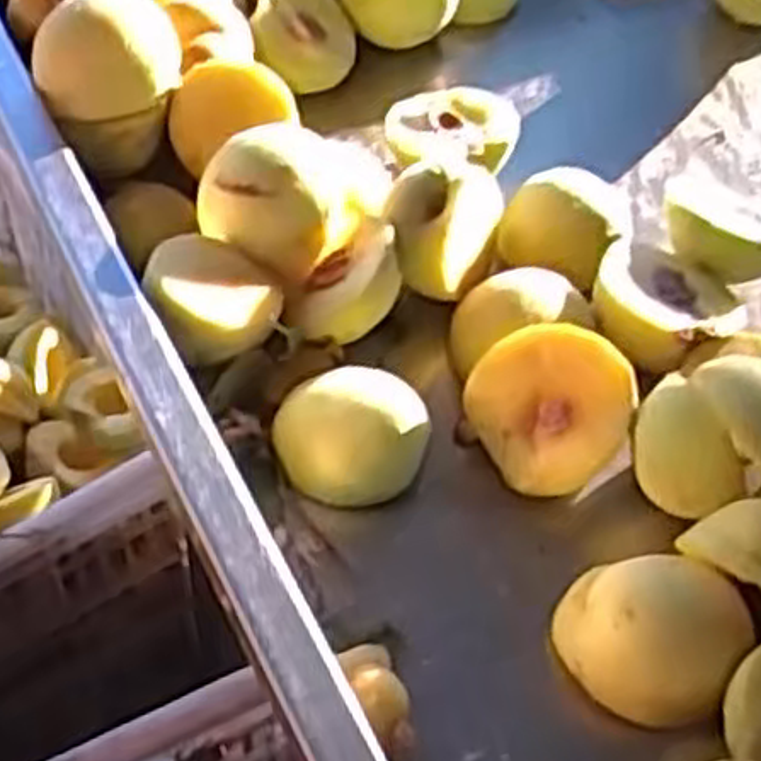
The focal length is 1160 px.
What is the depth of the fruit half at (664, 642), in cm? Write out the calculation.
Edges: (551, 641), (755, 641)
Real size ≈ 7.4 cm
Apparent size = 755 - 551 = 204 px
Distance from the camera = focal length * real size / apparent size = 1160 * 7.4 / 204 = 42.1 cm
